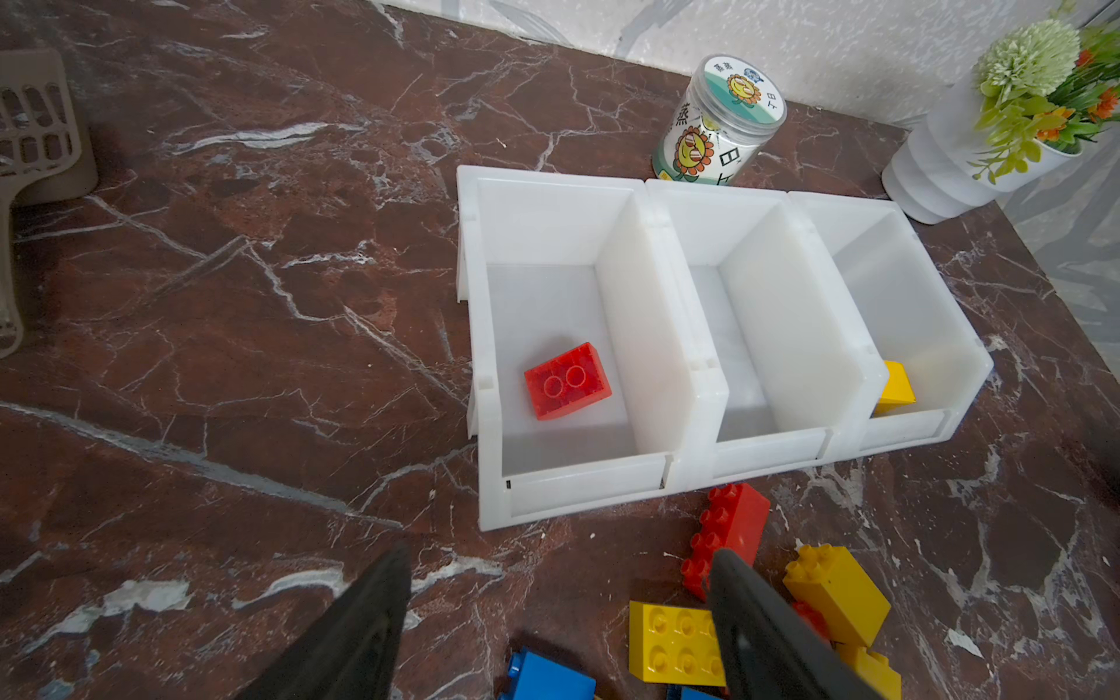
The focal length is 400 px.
**Please work out how wide the yellow brick @ (826, 579) is.**
3.6 centimetres

**Estimate the distance between the camera and the blue brick @ (527, 674).**
19.2 centimetres

**What's the z-distance of the sunflower-labelled jar from the camera?**
31.3 centimetres

